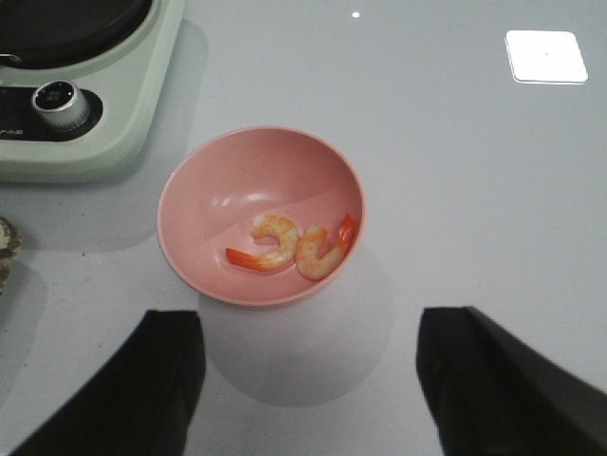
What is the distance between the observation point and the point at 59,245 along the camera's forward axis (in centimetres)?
35.8

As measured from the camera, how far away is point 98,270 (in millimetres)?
348

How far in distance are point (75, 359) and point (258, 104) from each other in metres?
0.252

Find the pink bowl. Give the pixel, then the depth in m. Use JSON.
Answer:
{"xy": [204, 203], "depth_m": 0.337}

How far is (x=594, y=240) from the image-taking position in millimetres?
348

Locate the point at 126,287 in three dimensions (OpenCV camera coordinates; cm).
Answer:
(-12.6, 5.1, 34.0)

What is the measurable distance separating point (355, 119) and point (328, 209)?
116mm

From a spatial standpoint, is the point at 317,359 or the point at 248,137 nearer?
the point at 317,359

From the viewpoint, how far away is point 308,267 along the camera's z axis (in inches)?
12.70

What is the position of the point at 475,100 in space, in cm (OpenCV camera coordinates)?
(15.6, -10.4, 42.0)

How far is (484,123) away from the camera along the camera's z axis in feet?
1.337

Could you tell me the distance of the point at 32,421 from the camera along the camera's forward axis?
0.297 metres

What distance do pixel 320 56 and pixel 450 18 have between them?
142mm

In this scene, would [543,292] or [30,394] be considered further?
[543,292]

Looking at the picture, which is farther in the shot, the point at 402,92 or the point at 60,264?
the point at 402,92

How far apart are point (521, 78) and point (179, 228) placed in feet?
1.100

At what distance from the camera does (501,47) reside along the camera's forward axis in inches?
17.88

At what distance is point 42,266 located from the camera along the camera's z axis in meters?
0.350
